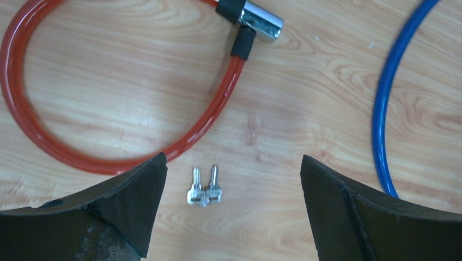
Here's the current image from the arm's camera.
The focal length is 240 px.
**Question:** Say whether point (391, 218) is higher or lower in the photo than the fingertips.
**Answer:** In the photo, point (391, 218) appears lower than the fingertips.

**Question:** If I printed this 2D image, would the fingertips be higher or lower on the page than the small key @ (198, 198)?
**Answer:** The fingertips are higher in the 2D image.

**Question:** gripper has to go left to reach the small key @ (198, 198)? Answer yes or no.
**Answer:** yes

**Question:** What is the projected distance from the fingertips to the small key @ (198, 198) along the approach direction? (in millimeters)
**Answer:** Close to 23 millimeters.

